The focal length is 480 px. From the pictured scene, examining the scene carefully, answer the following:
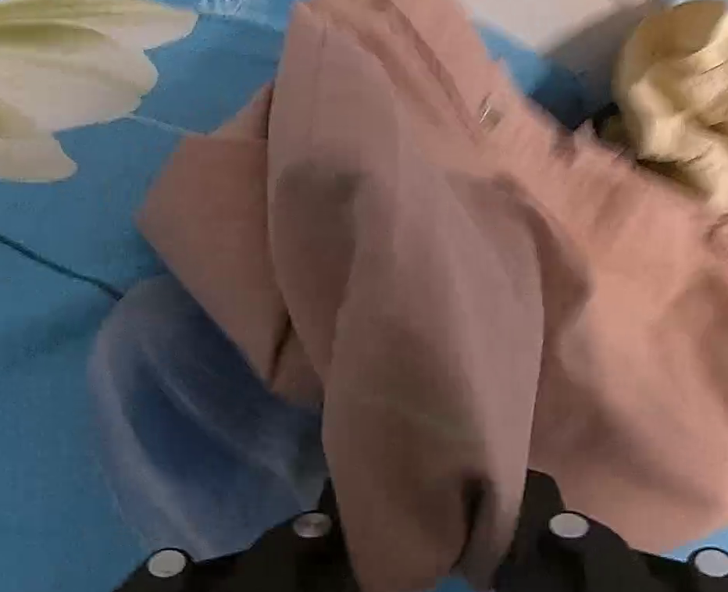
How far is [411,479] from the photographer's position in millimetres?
82

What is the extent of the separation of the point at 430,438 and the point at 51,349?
11.1 cm

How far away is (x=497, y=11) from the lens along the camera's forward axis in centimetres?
30.1

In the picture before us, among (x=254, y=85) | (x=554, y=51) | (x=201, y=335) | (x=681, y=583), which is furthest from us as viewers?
(x=554, y=51)

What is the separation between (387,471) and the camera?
0.083 metres

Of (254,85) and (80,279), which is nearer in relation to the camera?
(80,279)

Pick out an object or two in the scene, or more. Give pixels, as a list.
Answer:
- dusty-pink garment (437, 247)

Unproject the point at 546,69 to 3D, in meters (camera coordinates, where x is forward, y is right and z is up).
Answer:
(0.338, 0.141, 0.185)

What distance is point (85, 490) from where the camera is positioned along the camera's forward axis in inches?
4.14

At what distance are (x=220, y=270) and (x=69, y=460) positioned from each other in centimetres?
6.7

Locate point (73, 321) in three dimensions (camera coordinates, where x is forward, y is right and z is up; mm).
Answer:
(127, -89, -7)

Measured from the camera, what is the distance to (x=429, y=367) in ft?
0.276

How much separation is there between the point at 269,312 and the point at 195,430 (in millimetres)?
44

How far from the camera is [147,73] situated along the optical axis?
191 mm

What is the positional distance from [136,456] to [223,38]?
211 millimetres

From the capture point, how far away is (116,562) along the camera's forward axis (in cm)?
9.9

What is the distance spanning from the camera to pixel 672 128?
0.262 metres

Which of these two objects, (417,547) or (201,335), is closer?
(417,547)
